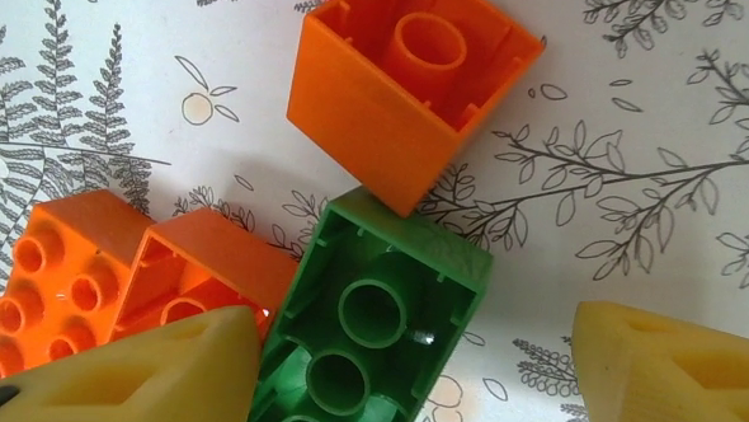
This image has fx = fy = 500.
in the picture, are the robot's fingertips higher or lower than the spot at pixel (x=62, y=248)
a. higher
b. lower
b. lower

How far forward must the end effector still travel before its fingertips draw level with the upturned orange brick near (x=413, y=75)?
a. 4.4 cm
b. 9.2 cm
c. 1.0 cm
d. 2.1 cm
c. 1.0 cm

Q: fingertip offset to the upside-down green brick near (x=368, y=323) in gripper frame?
Left 0.9 cm, up 0.1 cm, forward 0.0 cm.

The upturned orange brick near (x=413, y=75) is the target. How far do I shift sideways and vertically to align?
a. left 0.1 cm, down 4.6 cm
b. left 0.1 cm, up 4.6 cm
b. left 0.1 cm, up 4.6 cm

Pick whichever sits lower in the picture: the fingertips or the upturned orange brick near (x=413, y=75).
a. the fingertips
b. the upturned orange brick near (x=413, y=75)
a. the fingertips

